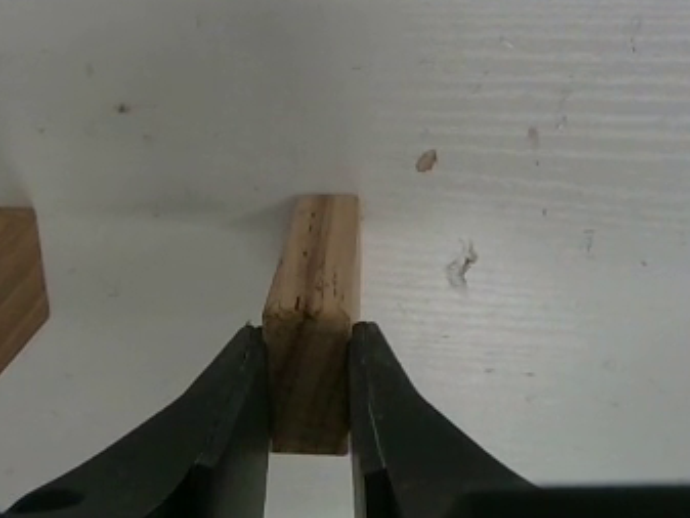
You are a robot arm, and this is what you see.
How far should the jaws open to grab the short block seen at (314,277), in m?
0.015 meters
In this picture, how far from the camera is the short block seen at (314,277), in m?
0.148 meters
